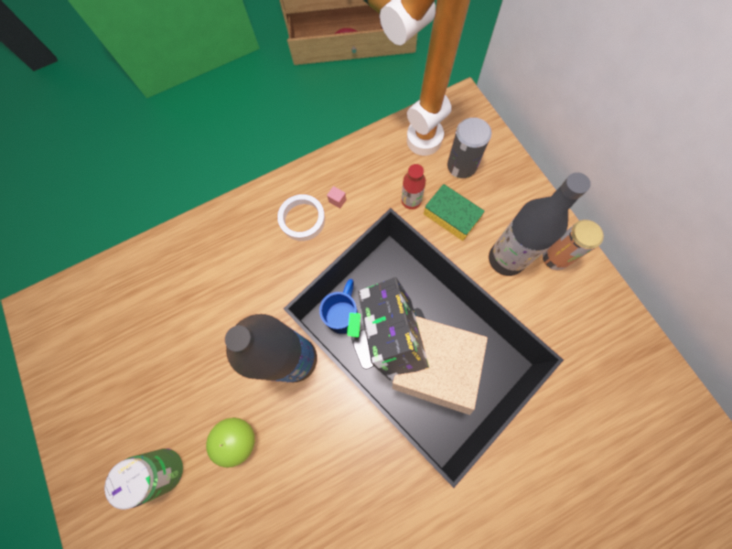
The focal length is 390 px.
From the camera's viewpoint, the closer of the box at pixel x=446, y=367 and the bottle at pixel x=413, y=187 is the box.
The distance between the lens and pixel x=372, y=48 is 195.9cm.
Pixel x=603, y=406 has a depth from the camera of 70.5cm.
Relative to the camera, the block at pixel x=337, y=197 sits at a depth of 81.0cm.
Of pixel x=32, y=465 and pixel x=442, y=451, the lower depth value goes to pixel x=442, y=451.
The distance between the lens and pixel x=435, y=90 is 69.3cm.
